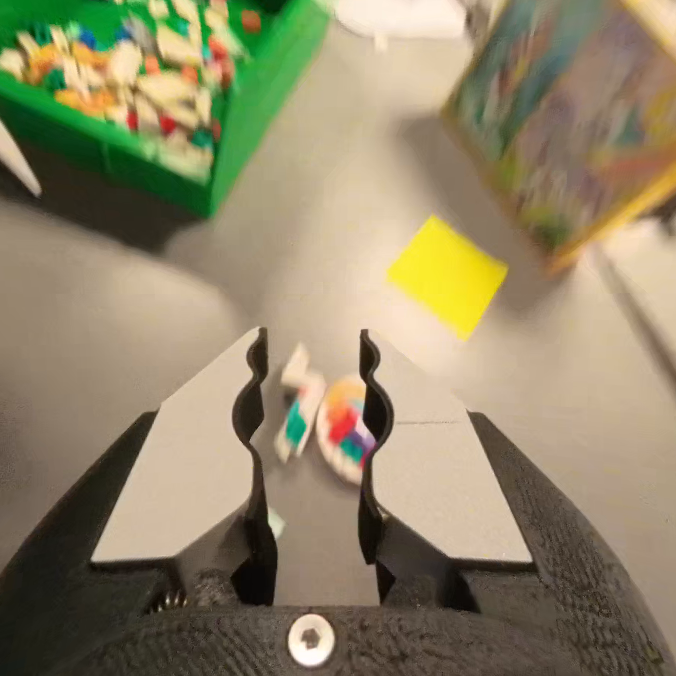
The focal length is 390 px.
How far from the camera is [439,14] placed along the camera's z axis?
0.483 meters

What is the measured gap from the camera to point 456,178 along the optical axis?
37.4 cm

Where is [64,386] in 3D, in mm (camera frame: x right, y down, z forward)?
(-149, 28, 203)

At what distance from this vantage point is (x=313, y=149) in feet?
1.107

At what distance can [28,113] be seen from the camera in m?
0.221

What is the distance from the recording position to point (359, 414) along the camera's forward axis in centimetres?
22.7

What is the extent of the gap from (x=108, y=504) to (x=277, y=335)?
189 mm

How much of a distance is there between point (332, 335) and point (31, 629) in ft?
0.735

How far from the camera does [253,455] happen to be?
80 mm

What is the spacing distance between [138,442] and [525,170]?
369mm

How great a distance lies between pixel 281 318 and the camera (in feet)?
0.855

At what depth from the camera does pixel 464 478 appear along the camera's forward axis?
3.02 inches

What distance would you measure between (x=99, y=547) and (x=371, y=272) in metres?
0.261

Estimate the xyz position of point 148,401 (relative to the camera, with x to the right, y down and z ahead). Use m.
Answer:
(-0.107, 0.037, 0.213)

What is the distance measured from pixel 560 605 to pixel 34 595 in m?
0.078

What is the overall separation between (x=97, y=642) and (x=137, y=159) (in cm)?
23.9

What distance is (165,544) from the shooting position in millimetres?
61

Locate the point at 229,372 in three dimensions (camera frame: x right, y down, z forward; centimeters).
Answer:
(-3.0, 1.0, 10.6)
